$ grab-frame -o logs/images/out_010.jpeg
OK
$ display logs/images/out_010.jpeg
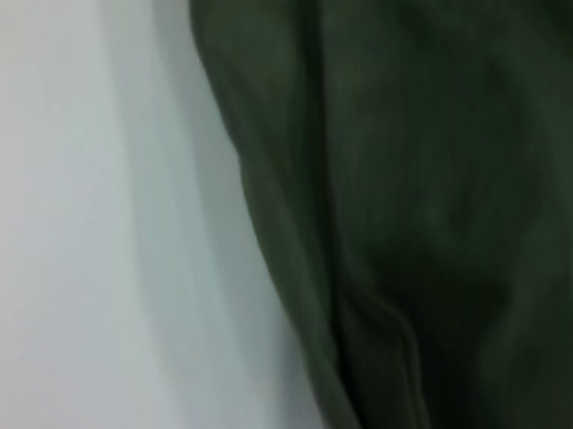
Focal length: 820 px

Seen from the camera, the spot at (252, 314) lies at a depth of 0.187 metres.
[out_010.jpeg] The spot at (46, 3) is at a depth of 0.154 metres.
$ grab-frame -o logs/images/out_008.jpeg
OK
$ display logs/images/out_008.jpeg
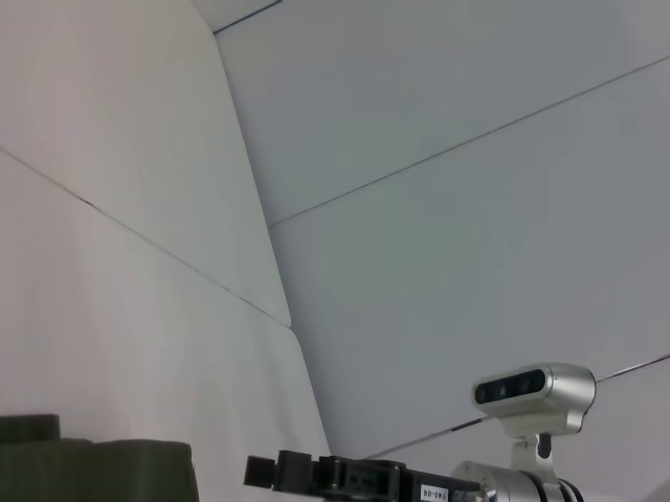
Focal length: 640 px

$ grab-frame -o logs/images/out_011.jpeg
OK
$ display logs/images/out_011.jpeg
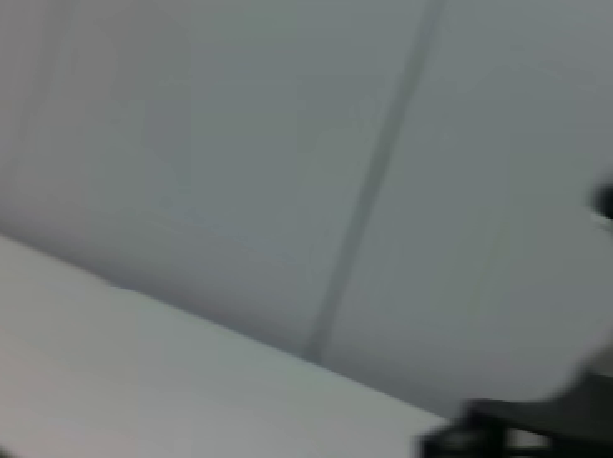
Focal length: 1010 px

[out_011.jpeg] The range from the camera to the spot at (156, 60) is 0.988 metres.
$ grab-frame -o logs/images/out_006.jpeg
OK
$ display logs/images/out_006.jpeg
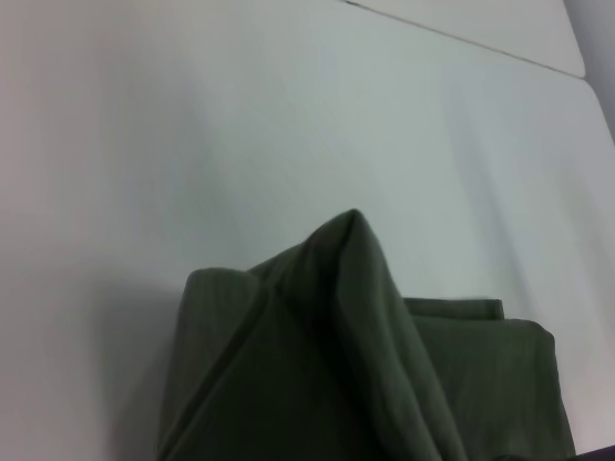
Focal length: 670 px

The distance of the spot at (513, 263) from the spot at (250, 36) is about 0.301 metres.
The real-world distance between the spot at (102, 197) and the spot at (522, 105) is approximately 0.506 metres.
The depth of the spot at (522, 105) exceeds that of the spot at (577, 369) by 0.097 metres.
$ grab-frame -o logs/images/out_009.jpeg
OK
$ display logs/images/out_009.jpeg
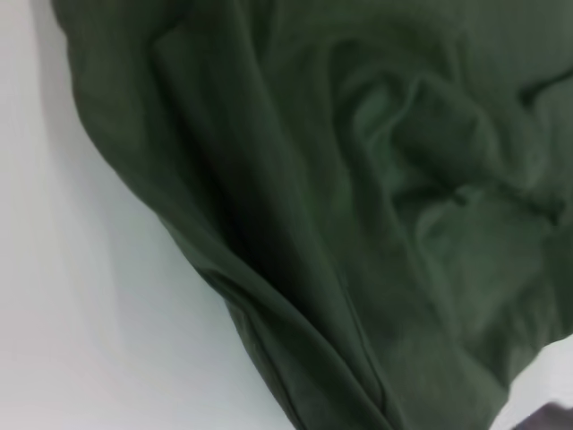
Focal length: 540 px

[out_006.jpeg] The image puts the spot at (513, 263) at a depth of 0.585 metres.
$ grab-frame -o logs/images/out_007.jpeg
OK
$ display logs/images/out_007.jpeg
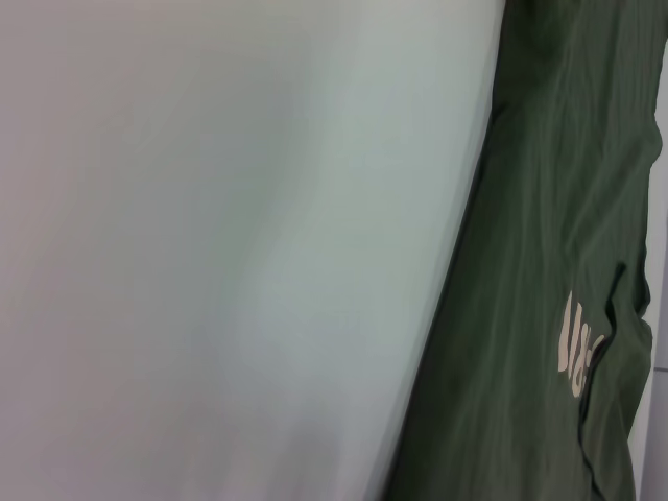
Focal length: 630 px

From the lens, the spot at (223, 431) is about 0.132 metres away.
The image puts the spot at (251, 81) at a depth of 0.132 metres.
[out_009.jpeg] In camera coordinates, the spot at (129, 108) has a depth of 0.225 metres.
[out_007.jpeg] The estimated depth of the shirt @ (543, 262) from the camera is 0.281 metres.
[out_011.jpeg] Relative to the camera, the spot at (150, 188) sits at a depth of 0.993 metres.
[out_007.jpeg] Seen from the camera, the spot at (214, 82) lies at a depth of 0.123 metres.
